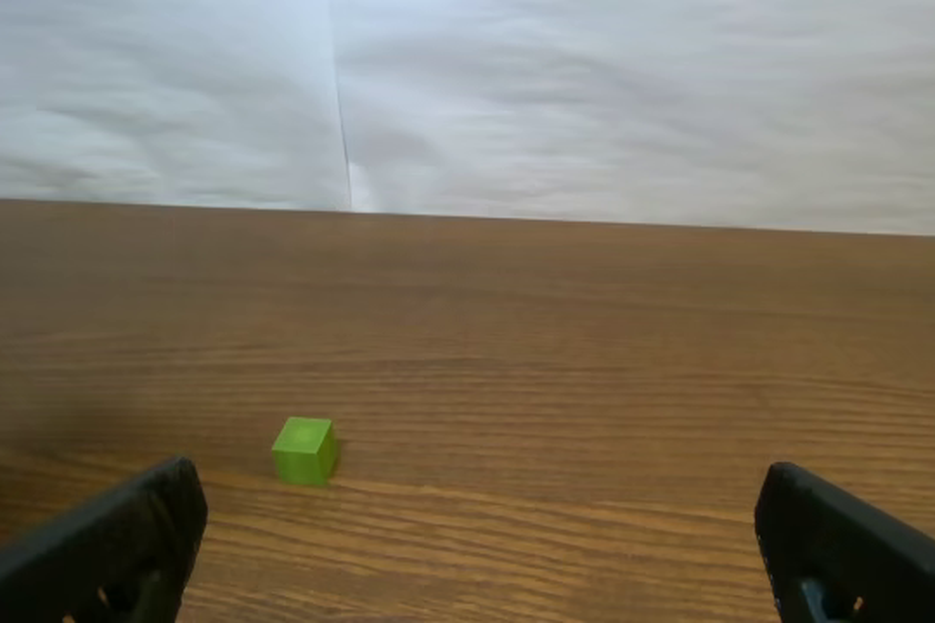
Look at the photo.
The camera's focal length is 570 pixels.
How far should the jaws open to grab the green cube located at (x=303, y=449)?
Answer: 3 centimeters
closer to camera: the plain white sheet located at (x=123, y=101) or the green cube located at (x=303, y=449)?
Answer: The green cube
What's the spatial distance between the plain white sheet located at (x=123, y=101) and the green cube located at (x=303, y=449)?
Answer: 54 centimeters
